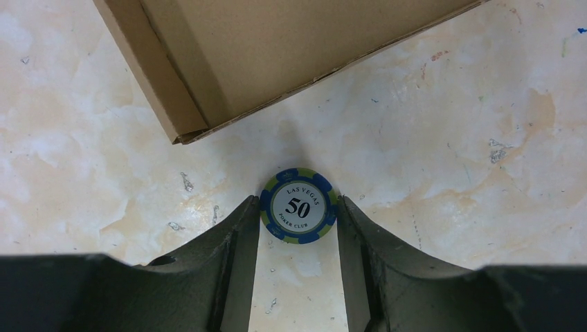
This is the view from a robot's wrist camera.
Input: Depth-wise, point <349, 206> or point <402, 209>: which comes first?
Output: point <349, 206>
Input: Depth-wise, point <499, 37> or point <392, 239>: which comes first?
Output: point <392, 239>
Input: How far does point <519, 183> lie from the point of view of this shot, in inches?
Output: 5.7
